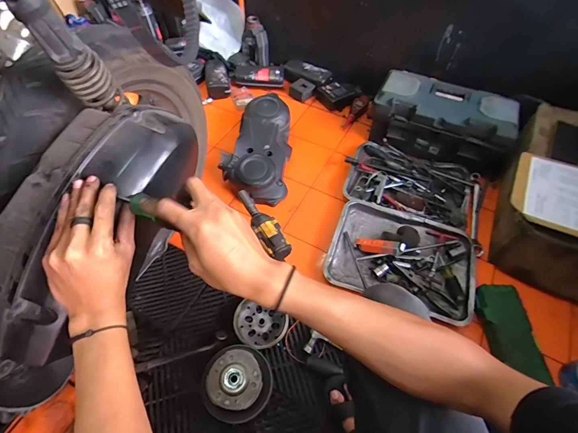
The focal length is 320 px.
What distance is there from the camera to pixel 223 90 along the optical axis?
1.302m

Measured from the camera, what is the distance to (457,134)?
97.5cm

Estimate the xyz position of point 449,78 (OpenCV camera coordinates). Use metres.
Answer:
(0.610, -0.522, 1.223)

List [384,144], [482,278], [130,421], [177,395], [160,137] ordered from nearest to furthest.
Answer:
[130,421] → [160,137] → [177,395] → [482,278] → [384,144]

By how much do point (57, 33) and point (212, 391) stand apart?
2.151ft

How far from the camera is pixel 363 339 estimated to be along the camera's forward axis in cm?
33.3

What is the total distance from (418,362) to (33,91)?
614mm

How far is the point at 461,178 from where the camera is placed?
104.2cm

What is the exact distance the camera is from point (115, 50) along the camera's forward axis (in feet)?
1.776

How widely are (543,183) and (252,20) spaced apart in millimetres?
1157

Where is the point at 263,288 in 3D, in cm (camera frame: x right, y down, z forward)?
(-2.6, 7.4, 33.4)

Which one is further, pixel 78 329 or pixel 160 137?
pixel 160 137

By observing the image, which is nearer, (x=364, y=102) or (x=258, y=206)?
(x=258, y=206)

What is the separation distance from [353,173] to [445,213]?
0.307 meters

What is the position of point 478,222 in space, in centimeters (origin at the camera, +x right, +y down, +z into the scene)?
(57.5, 1.9, 97.7)

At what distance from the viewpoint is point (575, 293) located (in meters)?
0.777

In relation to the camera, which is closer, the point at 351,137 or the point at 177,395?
the point at 177,395

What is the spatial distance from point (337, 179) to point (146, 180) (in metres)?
0.753

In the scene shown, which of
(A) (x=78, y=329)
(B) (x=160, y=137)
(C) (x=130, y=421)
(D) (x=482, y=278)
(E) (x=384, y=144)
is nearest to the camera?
(C) (x=130, y=421)

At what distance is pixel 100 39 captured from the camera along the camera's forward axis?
52.6 centimetres

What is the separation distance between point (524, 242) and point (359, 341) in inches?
26.54

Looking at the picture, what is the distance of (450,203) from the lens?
3.273 ft

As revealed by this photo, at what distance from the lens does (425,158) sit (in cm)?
110.9
